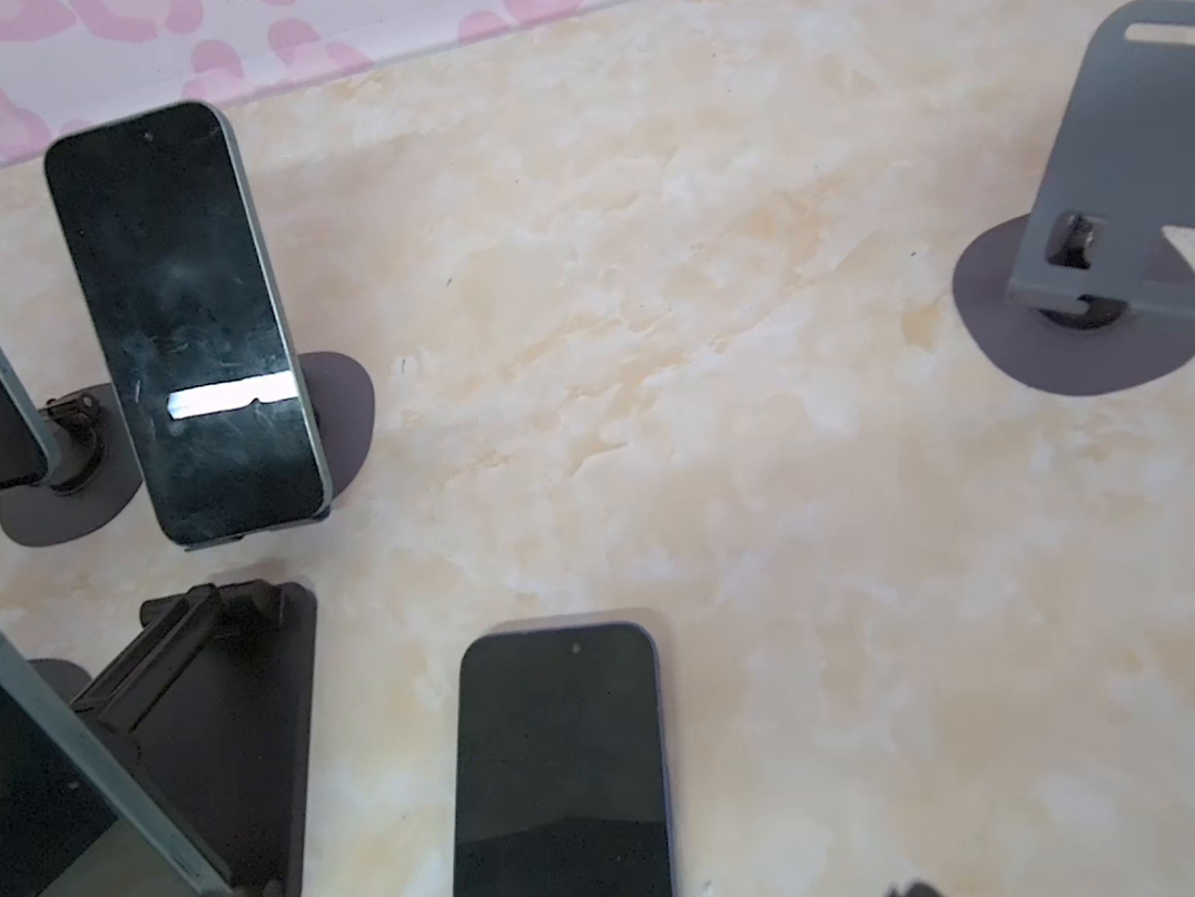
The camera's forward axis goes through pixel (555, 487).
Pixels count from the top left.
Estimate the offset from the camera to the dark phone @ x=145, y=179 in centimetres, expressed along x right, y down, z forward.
-14.9, -10.9, 26.9
